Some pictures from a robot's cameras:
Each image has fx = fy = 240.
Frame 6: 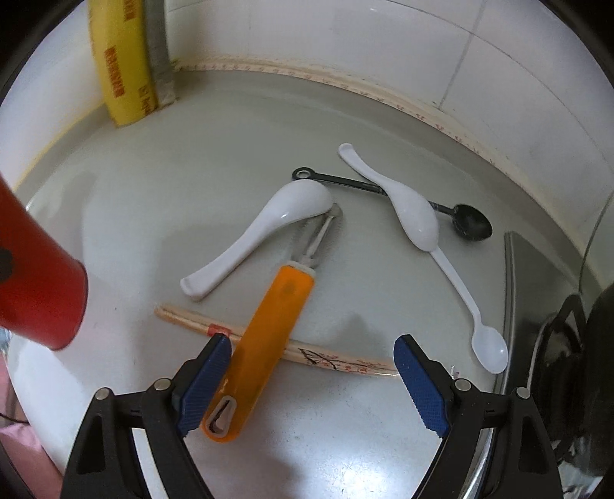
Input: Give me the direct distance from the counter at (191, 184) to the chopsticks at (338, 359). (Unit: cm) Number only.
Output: 19.3
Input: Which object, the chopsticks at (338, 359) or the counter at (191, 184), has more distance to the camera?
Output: counter
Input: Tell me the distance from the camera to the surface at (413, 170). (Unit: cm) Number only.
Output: 23.6
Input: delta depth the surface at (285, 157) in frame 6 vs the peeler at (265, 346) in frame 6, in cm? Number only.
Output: 10.0
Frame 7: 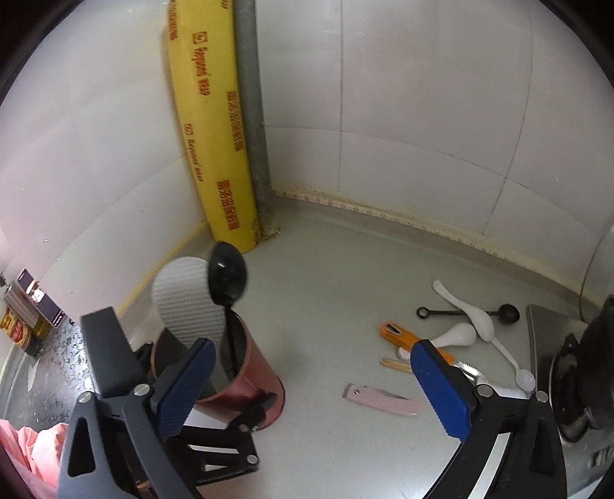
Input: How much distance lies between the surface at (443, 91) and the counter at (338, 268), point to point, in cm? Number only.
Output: 34.2
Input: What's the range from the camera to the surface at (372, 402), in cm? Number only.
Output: 24.3
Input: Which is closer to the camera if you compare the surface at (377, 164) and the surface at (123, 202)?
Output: surface at (123, 202)
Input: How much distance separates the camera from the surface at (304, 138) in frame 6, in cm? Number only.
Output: 23.9
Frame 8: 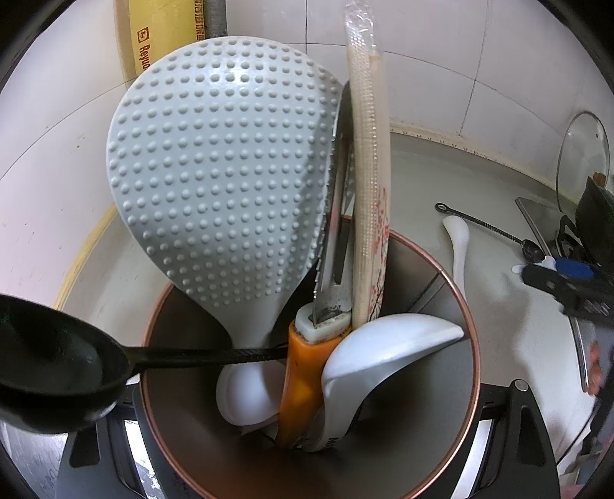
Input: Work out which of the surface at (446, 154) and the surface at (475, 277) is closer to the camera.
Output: surface at (475, 277)
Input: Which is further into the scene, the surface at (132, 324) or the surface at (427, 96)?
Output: surface at (427, 96)
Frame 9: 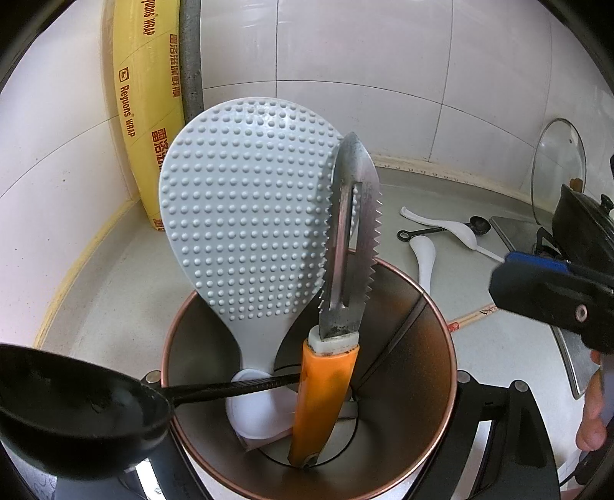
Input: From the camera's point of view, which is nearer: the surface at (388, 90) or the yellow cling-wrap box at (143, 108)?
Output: yellow cling-wrap box at (143, 108)
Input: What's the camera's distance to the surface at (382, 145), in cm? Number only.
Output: 45.2
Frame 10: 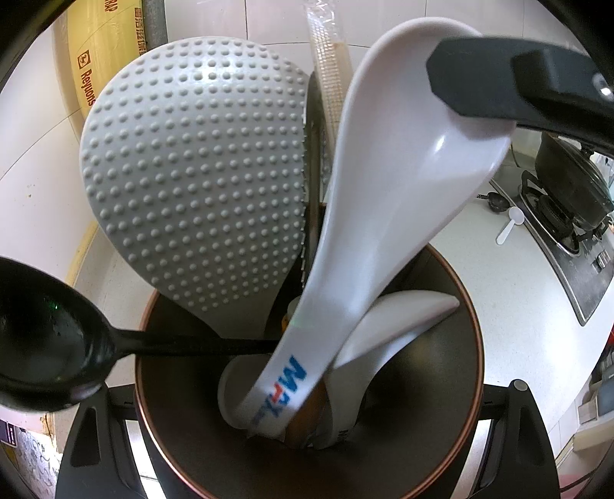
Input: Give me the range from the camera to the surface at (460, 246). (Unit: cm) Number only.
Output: 34.3
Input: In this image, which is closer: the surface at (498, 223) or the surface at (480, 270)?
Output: surface at (480, 270)
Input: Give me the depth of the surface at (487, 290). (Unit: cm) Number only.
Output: 28.7
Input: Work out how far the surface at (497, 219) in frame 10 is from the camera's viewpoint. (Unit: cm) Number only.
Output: 38.8
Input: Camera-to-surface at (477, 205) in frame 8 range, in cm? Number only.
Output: 39.5
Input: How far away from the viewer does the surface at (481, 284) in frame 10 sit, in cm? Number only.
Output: 29.4
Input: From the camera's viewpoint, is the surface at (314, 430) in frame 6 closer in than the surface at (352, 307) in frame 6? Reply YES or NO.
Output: YES
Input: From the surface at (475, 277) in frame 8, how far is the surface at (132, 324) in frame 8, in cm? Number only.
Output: 50.0
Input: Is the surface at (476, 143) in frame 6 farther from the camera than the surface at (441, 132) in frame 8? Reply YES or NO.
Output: NO
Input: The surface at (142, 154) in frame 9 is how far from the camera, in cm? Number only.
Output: 27.8
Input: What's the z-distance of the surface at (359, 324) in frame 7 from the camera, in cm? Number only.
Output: 32.3
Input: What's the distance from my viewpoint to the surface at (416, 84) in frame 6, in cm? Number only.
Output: 20.3
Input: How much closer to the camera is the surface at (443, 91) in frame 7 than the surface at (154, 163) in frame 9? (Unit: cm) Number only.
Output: 6.6
